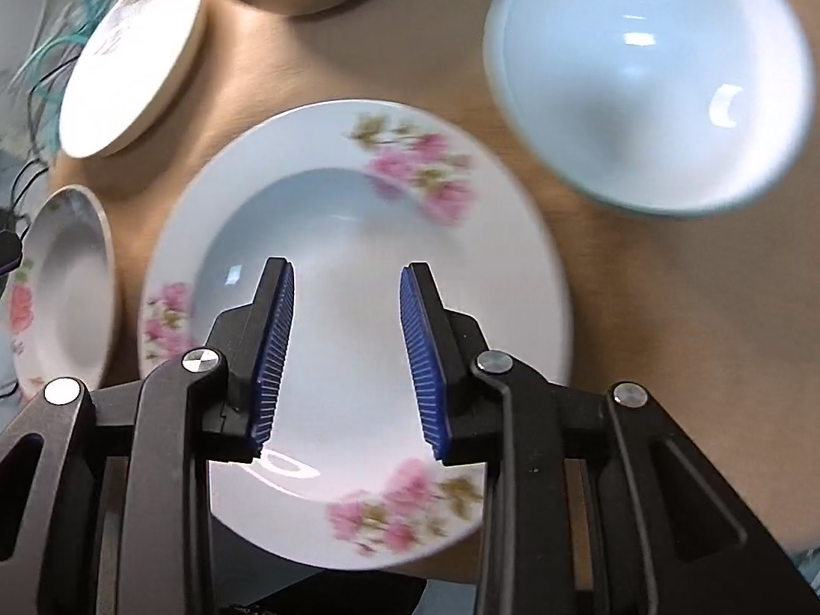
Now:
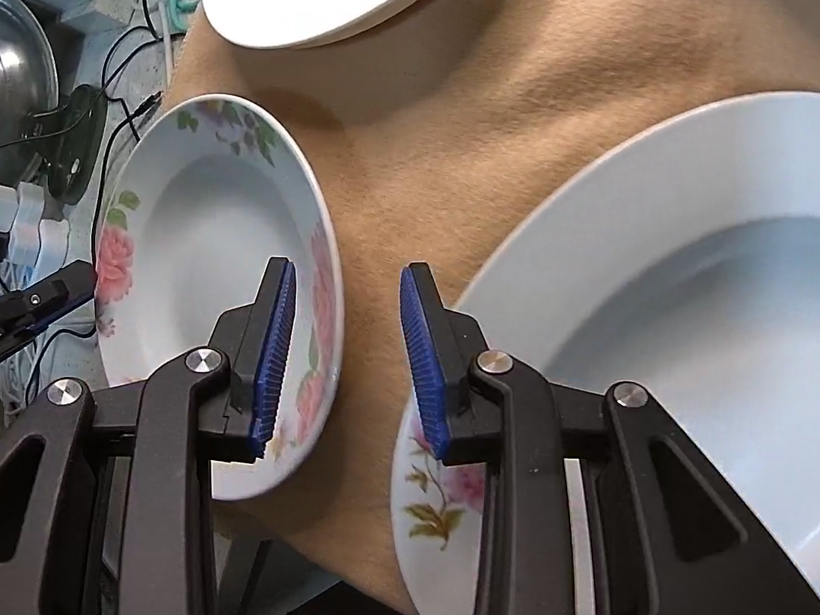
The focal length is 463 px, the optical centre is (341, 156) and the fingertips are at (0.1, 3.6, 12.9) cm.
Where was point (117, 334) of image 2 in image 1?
[26, 353]
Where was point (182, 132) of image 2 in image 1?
[54, 213]
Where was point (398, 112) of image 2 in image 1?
[152, 183]
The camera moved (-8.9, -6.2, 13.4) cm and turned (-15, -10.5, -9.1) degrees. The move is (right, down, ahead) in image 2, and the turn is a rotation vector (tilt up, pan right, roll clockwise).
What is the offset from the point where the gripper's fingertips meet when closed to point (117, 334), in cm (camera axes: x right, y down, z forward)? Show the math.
In image 1: (26, 353)
Lens distortion: too large to triangulate
Depth by eye ≈ 22.0 cm
Right of the camera ≈ -12.4 cm
Down from the camera ≈ 9.8 cm
Offset = (right, down, depth) − fingertips = (-12.4, 9.8, 22.0) − (0.1, 3.6, 12.9) = (-12.5, 6.2, 9.1) cm
If I closed now, would that point be between the fingertips? no
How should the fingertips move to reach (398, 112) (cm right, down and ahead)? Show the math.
In image 1: (152, 183)
Lens distortion: too large to triangulate
Depth by eye ≈ 17.3 cm
Right of the camera = (x − centre x) × depth ÷ focal length = (398 − 341) × 17.3 ÷ 463 = 2.1 cm
Down from the camera = (y − centre y) × depth ÷ focal length = (112 − 156) × 17.3 ÷ 463 = -1.6 cm
Offset = (right, down, depth) − fingertips = (2.1, -1.6, 17.3) − (0.1, 3.6, 12.9) = (2.0, -5.2, 4.4) cm
If I closed now, would that point be between the fingertips? no
